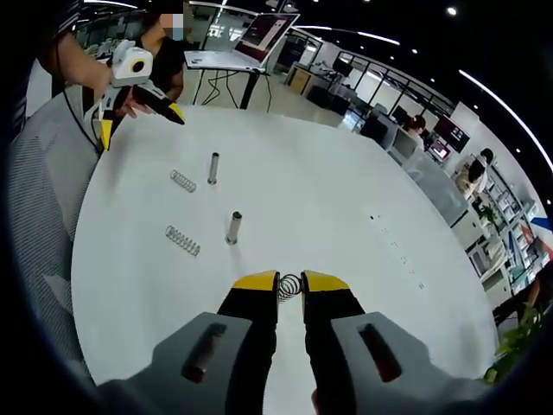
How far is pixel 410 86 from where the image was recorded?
11.375 feet

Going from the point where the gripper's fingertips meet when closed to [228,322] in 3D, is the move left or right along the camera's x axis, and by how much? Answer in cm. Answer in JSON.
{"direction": "left", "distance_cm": 2.5}

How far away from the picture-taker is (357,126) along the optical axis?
4.048 metres

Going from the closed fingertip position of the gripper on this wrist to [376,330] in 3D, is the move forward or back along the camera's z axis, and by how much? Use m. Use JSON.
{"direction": "back", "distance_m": 0.077}

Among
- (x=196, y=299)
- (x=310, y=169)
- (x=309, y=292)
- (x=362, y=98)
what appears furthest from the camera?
(x=362, y=98)

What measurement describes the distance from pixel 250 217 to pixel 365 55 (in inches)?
251.88

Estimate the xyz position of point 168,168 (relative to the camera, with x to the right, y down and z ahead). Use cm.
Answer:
(-21.7, -5.9, 29.0)

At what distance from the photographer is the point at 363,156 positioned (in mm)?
794

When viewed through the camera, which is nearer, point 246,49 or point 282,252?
point 282,252

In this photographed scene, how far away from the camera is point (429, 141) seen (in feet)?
9.561

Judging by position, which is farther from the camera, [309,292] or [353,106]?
[353,106]

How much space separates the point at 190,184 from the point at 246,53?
62.1 cm

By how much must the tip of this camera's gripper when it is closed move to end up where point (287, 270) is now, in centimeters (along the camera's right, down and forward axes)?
(0.1, 3.9, 12.2)

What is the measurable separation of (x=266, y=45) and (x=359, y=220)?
0.648 m

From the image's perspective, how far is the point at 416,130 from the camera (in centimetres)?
180.8

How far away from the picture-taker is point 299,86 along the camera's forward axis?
4150 mm

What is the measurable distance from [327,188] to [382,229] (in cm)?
18.3

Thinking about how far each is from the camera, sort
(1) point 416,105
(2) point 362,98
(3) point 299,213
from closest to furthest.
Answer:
(3) point 299,213 < (1) point 416,105 < (2) point 362,98

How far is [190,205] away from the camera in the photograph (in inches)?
10.23

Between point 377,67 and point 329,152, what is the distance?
5663 millimetres

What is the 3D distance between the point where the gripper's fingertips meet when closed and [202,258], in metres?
0.139

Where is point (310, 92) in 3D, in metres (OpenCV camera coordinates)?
(0.681, -2.725, 4.086)

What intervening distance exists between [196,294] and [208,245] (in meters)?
0.071

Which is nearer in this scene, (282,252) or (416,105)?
(282,252)

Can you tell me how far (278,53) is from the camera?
4134mm

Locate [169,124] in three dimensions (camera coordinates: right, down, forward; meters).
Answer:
(-0.302, -0.198, 0.388)

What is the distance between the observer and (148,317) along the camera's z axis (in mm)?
126
